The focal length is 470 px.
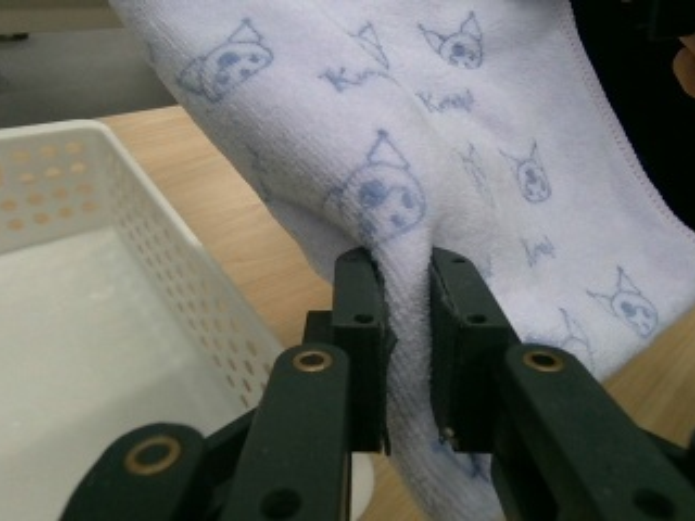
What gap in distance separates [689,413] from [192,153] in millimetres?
459

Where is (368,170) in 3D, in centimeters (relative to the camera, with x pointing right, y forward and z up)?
(0.4, 10.2, 2.0)

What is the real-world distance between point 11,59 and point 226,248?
1800mm

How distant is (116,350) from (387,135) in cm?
24.3

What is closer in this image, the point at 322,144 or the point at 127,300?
the point at 322,144

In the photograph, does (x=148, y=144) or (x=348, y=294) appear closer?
(x=348, y=294)

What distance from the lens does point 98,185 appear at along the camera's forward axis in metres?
0.331

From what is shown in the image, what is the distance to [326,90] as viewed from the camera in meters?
0.109

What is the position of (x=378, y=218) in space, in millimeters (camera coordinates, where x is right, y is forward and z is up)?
(7, 101, 9)

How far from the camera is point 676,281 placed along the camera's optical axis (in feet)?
0.591

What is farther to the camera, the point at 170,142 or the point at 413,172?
the point at 170,142

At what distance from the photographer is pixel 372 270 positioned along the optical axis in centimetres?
10.2

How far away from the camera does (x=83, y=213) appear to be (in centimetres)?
33.8

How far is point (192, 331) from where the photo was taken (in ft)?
0.925

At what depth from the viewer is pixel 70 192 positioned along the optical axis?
1.061 ft

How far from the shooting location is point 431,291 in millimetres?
99

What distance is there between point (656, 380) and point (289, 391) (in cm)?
37.5

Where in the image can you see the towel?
[500,131]
